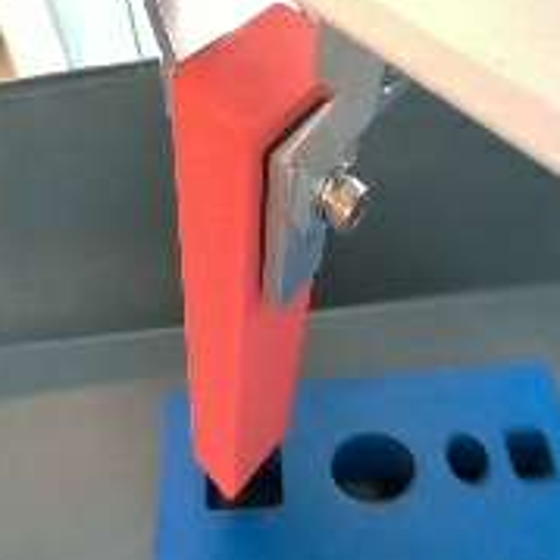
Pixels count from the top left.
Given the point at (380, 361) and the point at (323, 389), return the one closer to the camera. point at (323, 389)
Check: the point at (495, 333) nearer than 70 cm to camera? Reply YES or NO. YES.
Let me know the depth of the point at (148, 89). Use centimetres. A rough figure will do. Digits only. 30
